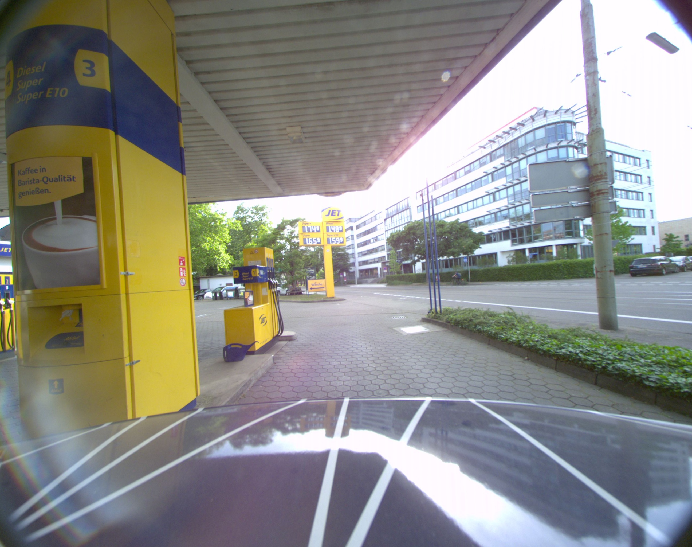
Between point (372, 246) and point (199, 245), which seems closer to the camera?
point (199, 245)

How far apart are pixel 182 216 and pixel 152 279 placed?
941 millimetres

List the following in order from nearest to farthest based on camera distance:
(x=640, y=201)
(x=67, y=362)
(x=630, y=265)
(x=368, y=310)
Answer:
(x=67, y=362)
(x=368, y=310)
(x=630, y=265)
(x=640, y=201)

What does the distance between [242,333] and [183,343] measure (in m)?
2.14

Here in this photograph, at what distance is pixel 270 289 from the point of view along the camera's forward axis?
5611 millimetres

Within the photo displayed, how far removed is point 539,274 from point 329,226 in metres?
22.2

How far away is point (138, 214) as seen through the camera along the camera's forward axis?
7.18 feet

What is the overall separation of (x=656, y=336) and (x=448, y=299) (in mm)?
10627

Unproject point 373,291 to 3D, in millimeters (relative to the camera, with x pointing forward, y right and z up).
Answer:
(30177, 3284, -1889)

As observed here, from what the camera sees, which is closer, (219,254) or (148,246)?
(148,246)

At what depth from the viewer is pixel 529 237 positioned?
3331 cm

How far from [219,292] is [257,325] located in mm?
25440

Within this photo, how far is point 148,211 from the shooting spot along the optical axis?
2300 mm

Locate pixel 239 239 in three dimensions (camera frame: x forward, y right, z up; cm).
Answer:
(5674, -2514, 863)

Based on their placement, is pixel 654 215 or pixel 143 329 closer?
pixel 143 329

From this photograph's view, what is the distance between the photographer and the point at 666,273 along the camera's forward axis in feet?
73.0

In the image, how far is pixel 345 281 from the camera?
248 feet

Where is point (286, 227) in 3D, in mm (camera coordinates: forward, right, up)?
(25853, -6440, 5200)

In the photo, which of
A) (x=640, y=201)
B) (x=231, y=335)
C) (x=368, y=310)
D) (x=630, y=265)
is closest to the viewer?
(x=231, y=335)

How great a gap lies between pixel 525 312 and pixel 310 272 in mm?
20604

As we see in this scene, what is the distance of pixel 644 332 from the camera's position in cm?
644

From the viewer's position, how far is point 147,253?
2261 millimetres

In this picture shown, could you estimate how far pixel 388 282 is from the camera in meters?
52.3
